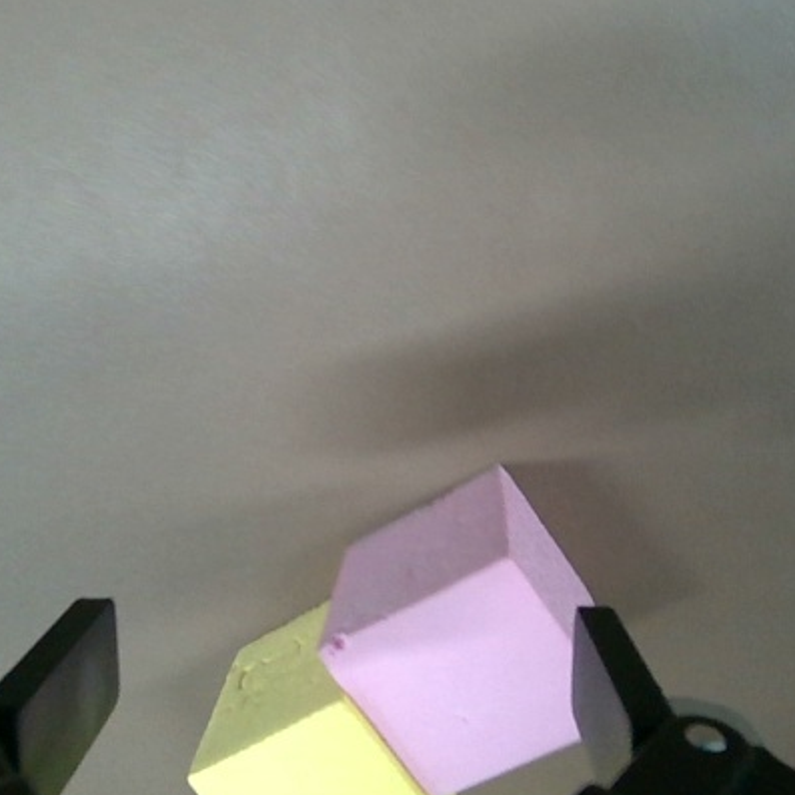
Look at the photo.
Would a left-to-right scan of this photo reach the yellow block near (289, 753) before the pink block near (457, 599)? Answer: yes
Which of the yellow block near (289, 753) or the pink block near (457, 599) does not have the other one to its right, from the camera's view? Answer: the pink block
